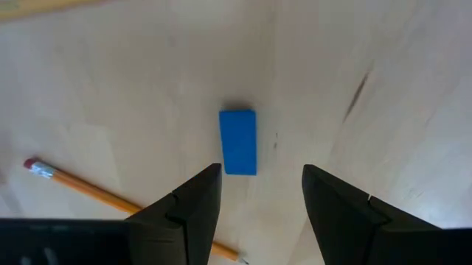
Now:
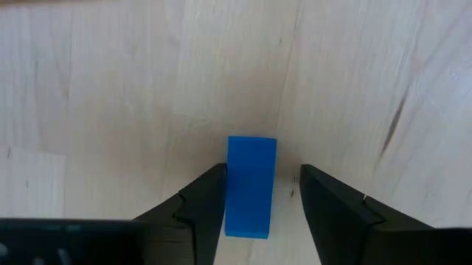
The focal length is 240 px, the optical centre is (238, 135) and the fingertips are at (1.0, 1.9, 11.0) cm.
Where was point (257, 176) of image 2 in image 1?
[244, 137]
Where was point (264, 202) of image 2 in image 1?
[251, 154]
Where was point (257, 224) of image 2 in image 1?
[248, 166]
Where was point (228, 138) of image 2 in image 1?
[219, 113]
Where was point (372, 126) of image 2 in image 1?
[339, 94]
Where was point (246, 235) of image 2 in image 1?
[241, 173]
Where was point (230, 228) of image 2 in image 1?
[230, 169]
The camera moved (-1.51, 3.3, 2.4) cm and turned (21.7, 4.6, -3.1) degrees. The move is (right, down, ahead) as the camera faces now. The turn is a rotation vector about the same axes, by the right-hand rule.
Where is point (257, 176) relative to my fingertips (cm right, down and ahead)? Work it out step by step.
Match in image 1: (244, 137)
Lens distortion: small
With the camera's turn undone = (244, 137) rotated by (-21.7, -4.6, 3.1) degrees = (221, 233)
Shift in y = 233 − 176 = 57 px
Pixels from centre = 233 − 135 = 98 px
Depth = (focal length × move down − pixels from centre × move ahead) ÷ shift = (240 × 3.3 − 98 × 2.4) ÷ 57 = (792 − 235.2) ÷ 57 = 556.8 ÷ 57 = 9.8 cm
Right of the camera = (x − centre x) × depth ÷ focal length = (257 − 238) × 9.8 ÷ 240 = 0.8 cm
Down from the camera = (y − centre y) × depth ÷ focal length = (176 − 135) × 9.8 ÷ 240 = 1.7 cm
Offset = (right, down, depth) − fingertips = (0.8, 1.7, 9.8) − (1.0, 1.9, 11.0) = (-0.2, -0.2, -1.2) cm
If I closed now, would that point be between the fingertips? yes
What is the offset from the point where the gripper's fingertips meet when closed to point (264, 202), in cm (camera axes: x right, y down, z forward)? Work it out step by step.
Match in image 1: (251, 154)
Lens distortion: small
With the camera's turn undone = (251, 154) rotated by (-21.7, -4.6, 3.1) degrees = (228, 253)
Shift in y = 253 − 202 = 51 px
Pixels from centre = 253 − 135 = 118 px
Depth = (focal length × move down − pixels from centre × move ahead) ÷ shift = (240 × 3.3 − 118 × 2.4) ÷ 51 = (792 − 283.2) ÷ 51 = 508.8 ÷ 51 = 10.0 cm
Right of the camera = (x − centre x) × depth ÷ focal length = (264 − 238) × 10.0 ÷ 240 = 1.1 cm
Down from the camera = (y − centre y) × depth ÷ focal length = (202 − 135) × 10.0 ÷ 240 = 2.8 cm
Offset = (right, down, depth) − fingertips = (1.1, 2.8, 10.0) − (1.0, 1.9, 11.0) = (0.1, 0.9, -1.0) cm
If I closed now, would that point be between the fingertips? yes
